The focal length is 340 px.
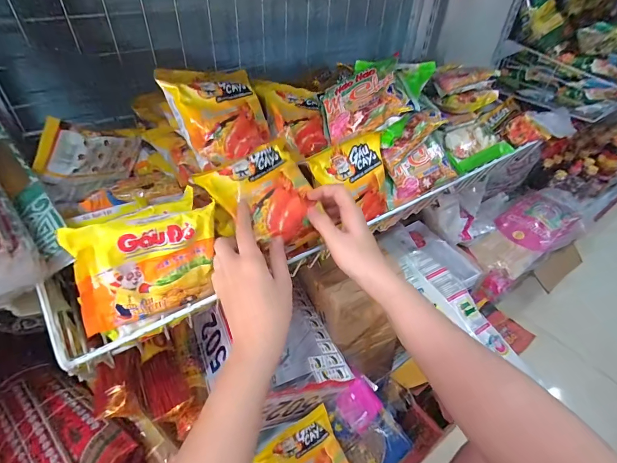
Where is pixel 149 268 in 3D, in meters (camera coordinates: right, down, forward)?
(-0.153, 0.036, 0.325)

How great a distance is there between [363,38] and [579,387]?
1.170m

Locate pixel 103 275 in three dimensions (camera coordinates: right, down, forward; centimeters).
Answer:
(-18.3, 4.0, 30.0)

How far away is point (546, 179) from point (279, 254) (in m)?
1.159

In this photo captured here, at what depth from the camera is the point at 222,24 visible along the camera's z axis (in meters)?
0.611

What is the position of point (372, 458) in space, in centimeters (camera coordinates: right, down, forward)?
(9.6, 34.2, 50.8)

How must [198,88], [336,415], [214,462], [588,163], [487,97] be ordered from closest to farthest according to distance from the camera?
[214,462]
[198,88]
[336,415]
[487,97]
[588,163]

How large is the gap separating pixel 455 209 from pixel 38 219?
0.712m

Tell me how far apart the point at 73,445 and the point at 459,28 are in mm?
1188

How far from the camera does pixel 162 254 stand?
0.327m

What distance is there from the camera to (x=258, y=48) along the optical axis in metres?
0.656

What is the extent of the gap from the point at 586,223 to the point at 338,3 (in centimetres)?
95.6

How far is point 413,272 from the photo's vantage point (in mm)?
700

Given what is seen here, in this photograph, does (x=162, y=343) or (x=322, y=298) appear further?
(x=322, y=298)

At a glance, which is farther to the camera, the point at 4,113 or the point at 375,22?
the point at 375,22

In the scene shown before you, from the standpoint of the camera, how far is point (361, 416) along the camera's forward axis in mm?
511

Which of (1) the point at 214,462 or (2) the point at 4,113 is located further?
(2) the point at 4,113

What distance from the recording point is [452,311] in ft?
2.107

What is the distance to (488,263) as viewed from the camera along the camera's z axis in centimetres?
90.7

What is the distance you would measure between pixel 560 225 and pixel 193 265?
3.141ft

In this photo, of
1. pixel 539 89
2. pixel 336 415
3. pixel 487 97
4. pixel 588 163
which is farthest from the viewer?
pixel 588 163

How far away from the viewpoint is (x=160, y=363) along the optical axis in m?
0.482

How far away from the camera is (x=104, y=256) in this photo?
0.295m
